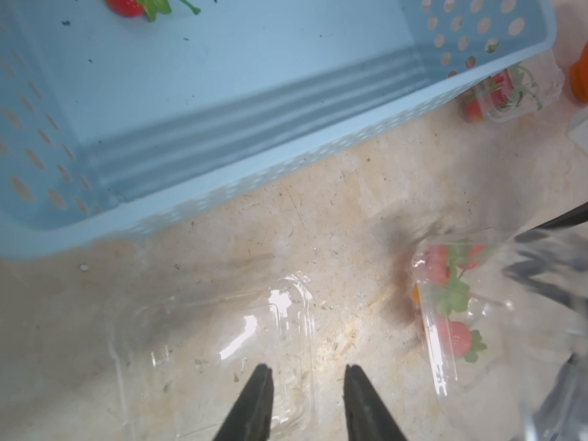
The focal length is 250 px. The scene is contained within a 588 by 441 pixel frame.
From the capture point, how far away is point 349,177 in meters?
0.189

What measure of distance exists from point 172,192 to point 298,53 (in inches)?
6.12

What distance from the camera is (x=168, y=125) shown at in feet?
0.486

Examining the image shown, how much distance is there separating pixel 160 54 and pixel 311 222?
13.3 centimetres

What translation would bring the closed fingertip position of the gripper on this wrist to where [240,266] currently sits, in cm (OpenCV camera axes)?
(-3.5, -2.5, 6.2)

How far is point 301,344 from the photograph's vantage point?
6.42 inches

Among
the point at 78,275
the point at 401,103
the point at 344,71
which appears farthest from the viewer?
the point at 344,71

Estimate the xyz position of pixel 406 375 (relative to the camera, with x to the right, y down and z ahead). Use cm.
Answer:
(8.8, 11.4, 18.8)

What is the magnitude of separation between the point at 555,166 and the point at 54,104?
1.481 feet

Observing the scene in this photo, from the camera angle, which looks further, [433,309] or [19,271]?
[433,309]

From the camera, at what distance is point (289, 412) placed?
0.156 meters

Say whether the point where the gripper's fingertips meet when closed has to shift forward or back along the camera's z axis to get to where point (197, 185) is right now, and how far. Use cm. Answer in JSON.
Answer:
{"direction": "back", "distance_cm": 1.9}

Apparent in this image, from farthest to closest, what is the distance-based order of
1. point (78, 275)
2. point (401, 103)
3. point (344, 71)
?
point (344, 71), point (78, 275), point (401, 103)

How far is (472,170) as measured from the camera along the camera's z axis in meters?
0.235

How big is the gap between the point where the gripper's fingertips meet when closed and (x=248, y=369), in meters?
0.072

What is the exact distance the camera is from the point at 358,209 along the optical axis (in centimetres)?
18.9

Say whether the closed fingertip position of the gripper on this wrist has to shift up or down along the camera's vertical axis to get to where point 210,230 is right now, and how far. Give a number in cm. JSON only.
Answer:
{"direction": "up", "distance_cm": 4.7}

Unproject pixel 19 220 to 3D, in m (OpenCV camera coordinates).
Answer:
(-0.070, 0.000, 0.064)

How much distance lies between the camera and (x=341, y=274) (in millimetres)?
178

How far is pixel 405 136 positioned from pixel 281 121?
0.365 ft

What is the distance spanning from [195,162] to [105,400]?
12.8 cm

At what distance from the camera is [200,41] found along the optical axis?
6.25 inches

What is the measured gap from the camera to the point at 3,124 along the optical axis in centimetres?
8.2

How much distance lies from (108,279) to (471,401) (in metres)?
0.290

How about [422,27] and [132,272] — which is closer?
[132,272]

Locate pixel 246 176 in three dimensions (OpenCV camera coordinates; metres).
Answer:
(-0.015, -0.013, 0.081)

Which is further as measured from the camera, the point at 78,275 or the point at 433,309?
the point at 433,309
